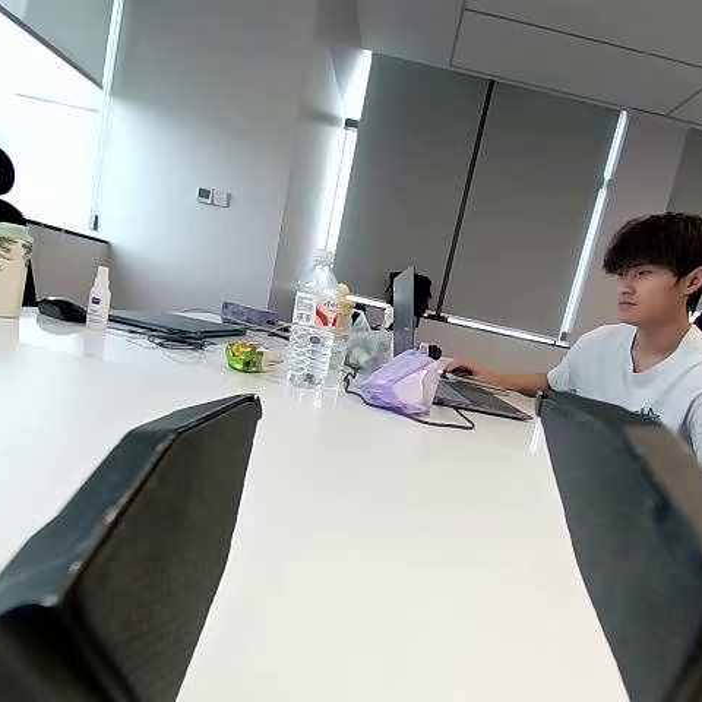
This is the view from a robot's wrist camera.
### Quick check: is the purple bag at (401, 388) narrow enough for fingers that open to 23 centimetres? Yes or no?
Yes.

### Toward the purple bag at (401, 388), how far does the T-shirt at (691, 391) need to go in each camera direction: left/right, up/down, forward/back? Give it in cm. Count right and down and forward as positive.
-60.1, -1.3, -26.2

